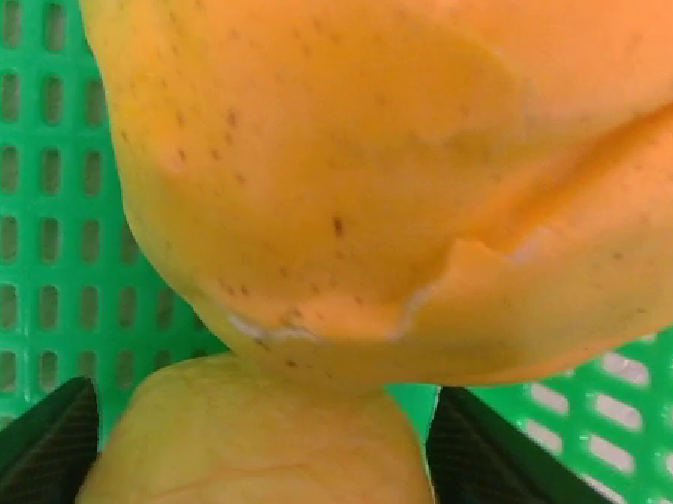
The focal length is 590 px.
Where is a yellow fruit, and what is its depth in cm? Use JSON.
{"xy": [257, 486], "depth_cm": 7.6}
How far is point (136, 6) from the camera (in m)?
0.065
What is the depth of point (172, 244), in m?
0.074
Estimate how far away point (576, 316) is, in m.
0.062
